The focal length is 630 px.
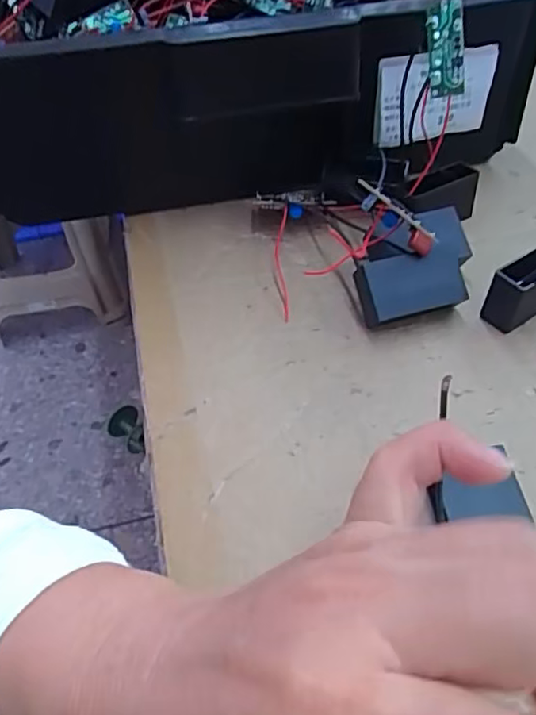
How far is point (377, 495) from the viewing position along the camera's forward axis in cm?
16.2

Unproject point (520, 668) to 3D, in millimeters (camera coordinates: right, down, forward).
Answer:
(46, 57, 113)

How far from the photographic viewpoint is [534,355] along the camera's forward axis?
0.289 meters

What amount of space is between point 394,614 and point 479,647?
0.053ft

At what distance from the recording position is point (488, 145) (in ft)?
1.347

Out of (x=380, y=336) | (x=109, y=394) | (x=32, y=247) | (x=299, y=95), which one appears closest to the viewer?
(x=380, y=336)

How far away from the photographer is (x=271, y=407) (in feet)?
0.902

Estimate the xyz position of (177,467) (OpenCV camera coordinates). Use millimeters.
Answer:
(-37, 45, 255)

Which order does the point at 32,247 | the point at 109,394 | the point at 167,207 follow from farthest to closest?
the point at 32,247, the point at 109,394, the point at 167,207

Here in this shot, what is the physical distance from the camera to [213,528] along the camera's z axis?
0.779 ft

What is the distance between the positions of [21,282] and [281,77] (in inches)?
47.52

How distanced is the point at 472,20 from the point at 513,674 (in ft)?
1.097

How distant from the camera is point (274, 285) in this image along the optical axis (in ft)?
1.107

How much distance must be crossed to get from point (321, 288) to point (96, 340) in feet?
4.090

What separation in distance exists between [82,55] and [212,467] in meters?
0.206

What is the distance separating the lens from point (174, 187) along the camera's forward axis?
375 mm

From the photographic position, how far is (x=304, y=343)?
304 millimetres

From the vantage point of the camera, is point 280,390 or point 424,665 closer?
point 424,665

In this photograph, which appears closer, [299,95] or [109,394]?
[299,95]

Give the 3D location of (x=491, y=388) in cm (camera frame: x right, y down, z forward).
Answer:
(9.9, 1.4, 27.7)

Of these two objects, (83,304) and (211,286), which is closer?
(211,286)

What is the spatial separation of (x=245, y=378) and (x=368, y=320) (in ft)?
0.218

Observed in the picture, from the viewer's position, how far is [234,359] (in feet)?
0.986
